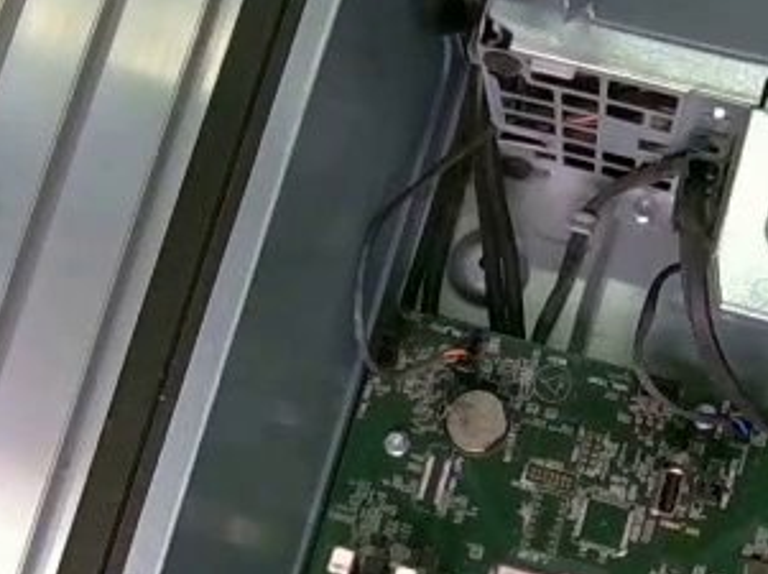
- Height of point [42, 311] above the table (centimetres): 0.0
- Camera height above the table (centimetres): 36.5
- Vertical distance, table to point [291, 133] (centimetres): 18.0
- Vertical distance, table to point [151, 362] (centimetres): 18.1
